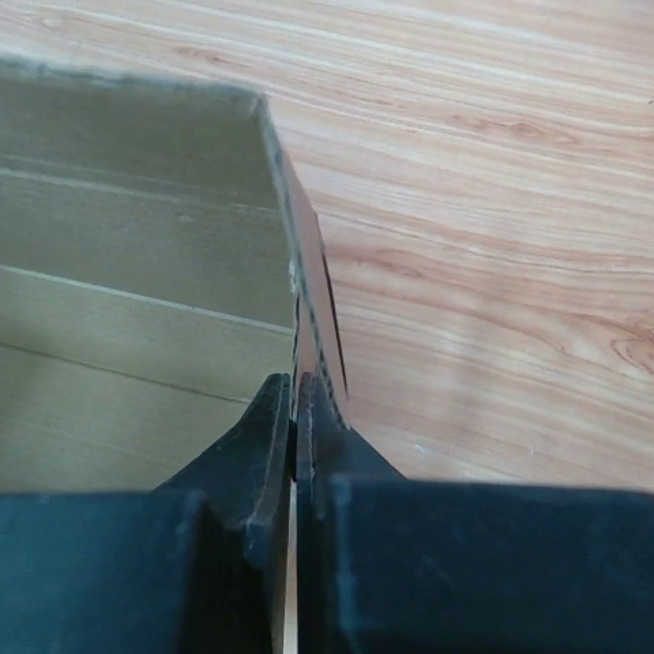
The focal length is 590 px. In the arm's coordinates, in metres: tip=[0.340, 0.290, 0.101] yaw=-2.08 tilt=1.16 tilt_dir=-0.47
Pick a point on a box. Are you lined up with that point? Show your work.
Box: pixel (34, 409)
Where the gripper would land if it went straight down: (300, 429)
Error right in the picture ≈ -0.108 m
Error up in the picture ≈ 0.009 m
Picture right, in the arm's axes = (cos(yaw), sin(yaw)) = (cos(-2.08), sin(-2.08)) = (-0.487, -0.873)
Picture up, in the arm's axes = (-sin(yaw), cos(yaw)) = (0.873, -0.487)
Move = error right × picture right + error up × picture up = -0.108 × (-0.487, -0.873) + 0.009 × (0.873, -0.487) = (0.060, 0.090) m
Target = tip + move = (0.340, 0.290) + (0.060, 0.090) = (0.400, 0.380) m
Length of the move = √(0.060² + 0.090²) = 0.108 m
Lined up (within 0.02 m)? 0.108 ≥ 0.02, so no
